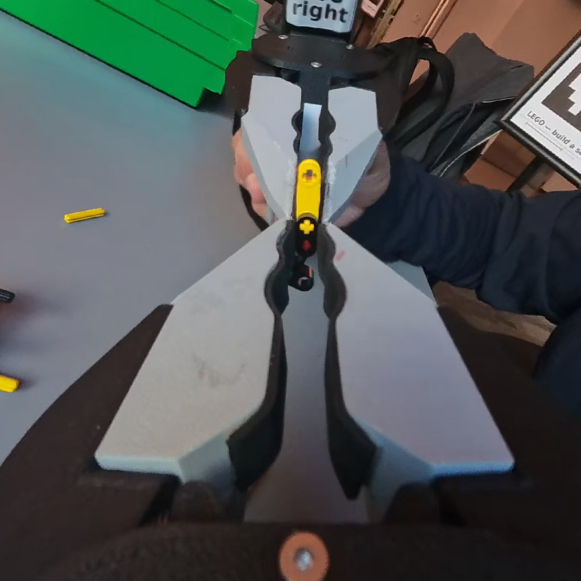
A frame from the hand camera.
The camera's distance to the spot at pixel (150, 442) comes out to 70mm.
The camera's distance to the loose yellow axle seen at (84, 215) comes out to 245mm.
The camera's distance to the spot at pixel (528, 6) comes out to 4126mm.
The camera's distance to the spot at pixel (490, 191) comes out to 410mm.
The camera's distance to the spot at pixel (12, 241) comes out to 214mm.
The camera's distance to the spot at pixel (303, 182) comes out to 147mm.
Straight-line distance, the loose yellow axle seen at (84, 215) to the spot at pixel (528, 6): 5545mm.
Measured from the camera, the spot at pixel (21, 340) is 181mm away.
